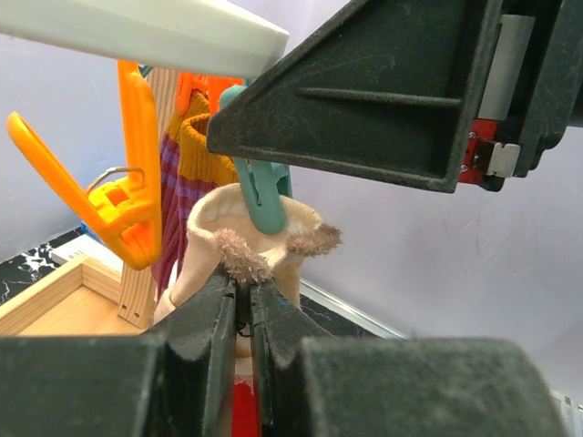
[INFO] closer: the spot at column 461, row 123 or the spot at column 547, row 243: the spot at column 461, row 123
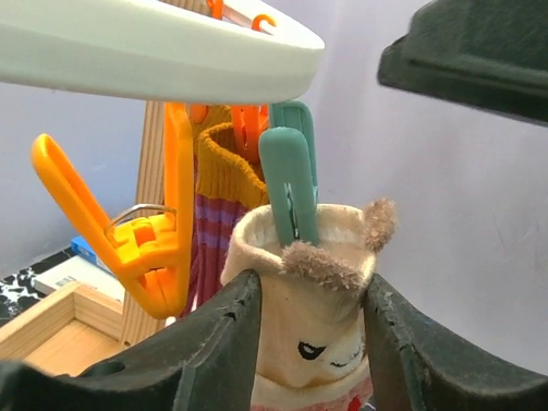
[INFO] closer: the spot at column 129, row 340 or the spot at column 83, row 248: the spot at column 129, row 340
